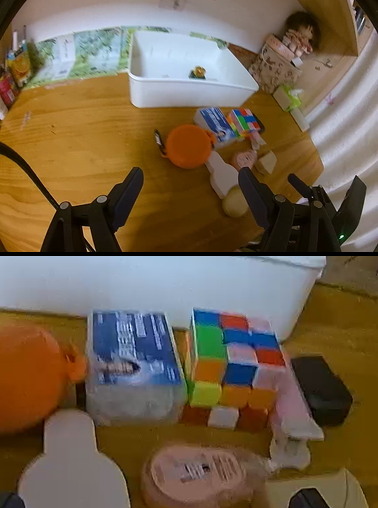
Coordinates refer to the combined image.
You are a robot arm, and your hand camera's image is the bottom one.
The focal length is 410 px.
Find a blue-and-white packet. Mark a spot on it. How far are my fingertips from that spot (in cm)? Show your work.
Where the fingertips would meet: at (162, 498), depth ≈ 12.9 cm
Blue-and-white packet: at (133, 359), depth ≈ 25.2 cm
Forward = object depth − fingertip depth = 25.2 − 12.9 = 12.3 cm
Right of the fingertips ≈ -1.7 cm
Down from the fingertips ≈ -5.3 cm
Distance = √(forward² + right² + down²) = √(12.3² + (-1.7)² + (-5.3)²) = 13.5 cm
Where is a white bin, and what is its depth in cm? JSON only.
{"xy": [133, 269], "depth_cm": 29.9}
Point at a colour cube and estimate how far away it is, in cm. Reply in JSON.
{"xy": [233, 369], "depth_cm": 23.1}
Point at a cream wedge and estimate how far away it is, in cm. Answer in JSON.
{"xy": [278, 507], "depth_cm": 19.3}
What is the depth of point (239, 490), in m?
0.21
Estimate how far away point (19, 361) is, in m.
0.22
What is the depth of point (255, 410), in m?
0.25
